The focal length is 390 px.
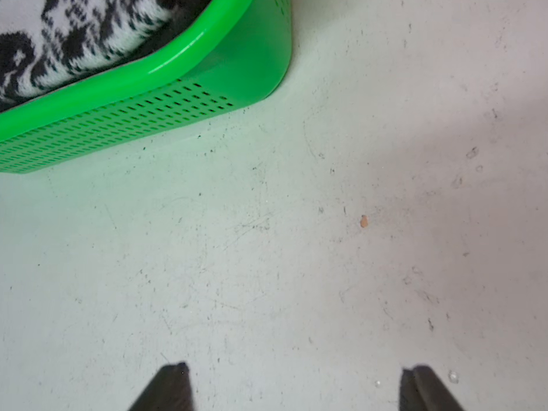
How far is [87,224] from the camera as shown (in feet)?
1.067

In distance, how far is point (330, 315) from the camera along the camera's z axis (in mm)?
208

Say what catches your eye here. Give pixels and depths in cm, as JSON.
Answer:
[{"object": "basket", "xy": [221, 17], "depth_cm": 16.4}]

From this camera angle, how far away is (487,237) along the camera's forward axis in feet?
0.586

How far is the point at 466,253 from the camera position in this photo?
181 millimetres

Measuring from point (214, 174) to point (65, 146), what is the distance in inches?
4.78

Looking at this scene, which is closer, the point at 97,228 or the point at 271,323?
the point at 271,323

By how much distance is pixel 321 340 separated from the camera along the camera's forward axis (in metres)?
0.208

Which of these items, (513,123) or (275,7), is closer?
(513,123)

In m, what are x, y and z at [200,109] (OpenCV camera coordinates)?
(-0.047, -0.059, 0.255)

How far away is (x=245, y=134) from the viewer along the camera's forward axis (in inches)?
10.54

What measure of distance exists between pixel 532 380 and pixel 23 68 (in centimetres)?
30.2

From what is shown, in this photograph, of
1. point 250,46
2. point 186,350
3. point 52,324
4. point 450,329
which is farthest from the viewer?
point 52,324

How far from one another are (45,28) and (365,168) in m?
0.203

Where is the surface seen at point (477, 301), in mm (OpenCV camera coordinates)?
(92, 40, 175)

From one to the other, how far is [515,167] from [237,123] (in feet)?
0.571

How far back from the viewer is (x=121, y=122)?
26.3 cm

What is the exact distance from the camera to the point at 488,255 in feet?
0.579
